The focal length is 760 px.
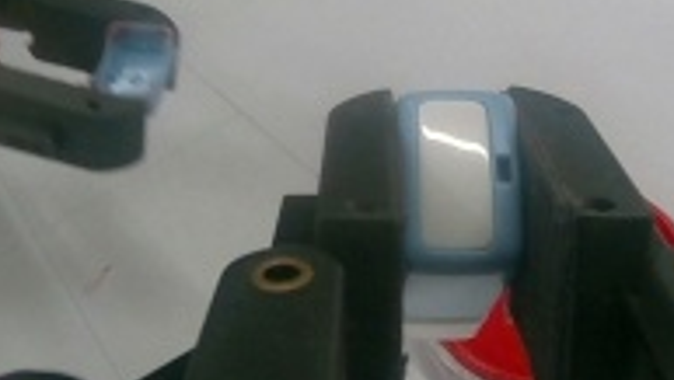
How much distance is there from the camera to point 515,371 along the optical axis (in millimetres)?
197

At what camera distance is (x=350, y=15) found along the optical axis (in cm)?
35.4

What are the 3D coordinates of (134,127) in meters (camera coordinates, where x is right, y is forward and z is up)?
(-0.048, 0.184, 0.015)

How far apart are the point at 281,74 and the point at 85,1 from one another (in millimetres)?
136

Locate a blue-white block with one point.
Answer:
(452, 176)

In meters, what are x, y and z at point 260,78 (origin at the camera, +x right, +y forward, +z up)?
(-0.033, 0.333, 0.050)

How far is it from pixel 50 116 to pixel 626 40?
0.736 feet

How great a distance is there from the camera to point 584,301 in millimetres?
74

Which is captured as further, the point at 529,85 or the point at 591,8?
the point at 591,8

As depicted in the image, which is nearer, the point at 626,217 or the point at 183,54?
the point at 626,217

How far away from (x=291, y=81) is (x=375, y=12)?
0.190 ft

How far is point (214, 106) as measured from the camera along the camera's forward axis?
326 mm

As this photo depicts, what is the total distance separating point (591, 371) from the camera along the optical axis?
0.251 feet

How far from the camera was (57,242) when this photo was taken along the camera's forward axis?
288 millimetres

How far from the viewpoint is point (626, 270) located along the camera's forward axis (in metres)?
0.072

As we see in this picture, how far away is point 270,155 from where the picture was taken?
297 millimetres

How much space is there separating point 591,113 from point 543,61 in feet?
0.124
